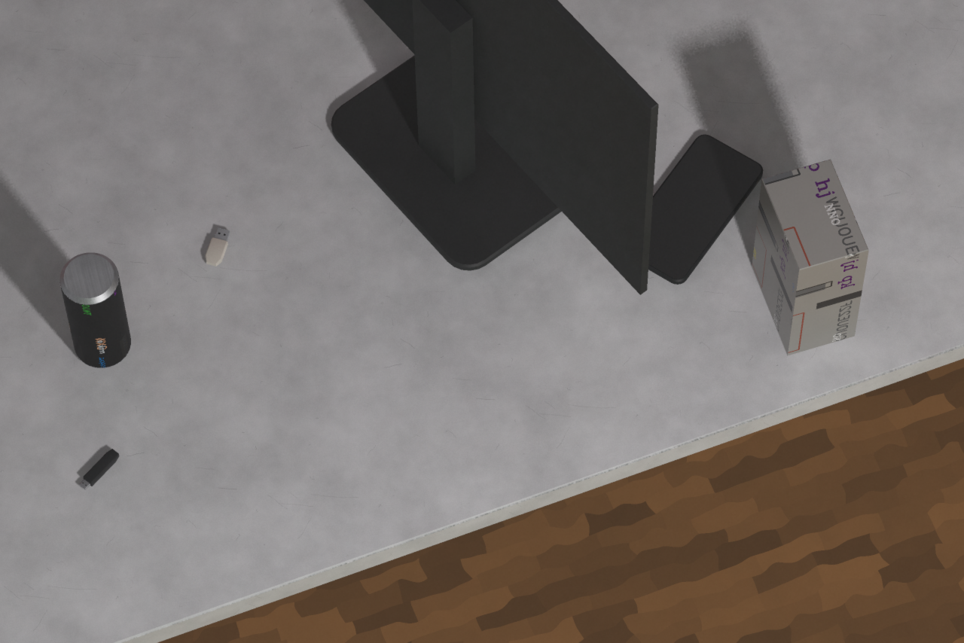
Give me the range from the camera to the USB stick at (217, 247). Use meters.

approx. 3.64 meters

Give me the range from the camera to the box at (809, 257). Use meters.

approx. 3.45 meters

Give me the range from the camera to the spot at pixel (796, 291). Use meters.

approx. 3.48 meters

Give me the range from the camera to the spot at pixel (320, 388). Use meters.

approx. 3.58 meters

